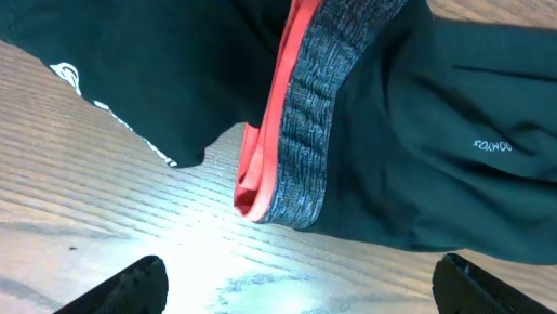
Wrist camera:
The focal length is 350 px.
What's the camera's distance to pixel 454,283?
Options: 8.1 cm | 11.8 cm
8.1 cm
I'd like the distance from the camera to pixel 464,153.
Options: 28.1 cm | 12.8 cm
28.1 cm
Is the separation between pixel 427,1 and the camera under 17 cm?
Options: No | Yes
No
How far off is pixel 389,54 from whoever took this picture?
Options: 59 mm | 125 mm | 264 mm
264 mm
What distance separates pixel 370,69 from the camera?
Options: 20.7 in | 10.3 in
10.3 in
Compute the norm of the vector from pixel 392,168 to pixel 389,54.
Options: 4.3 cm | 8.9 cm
8.9 cm
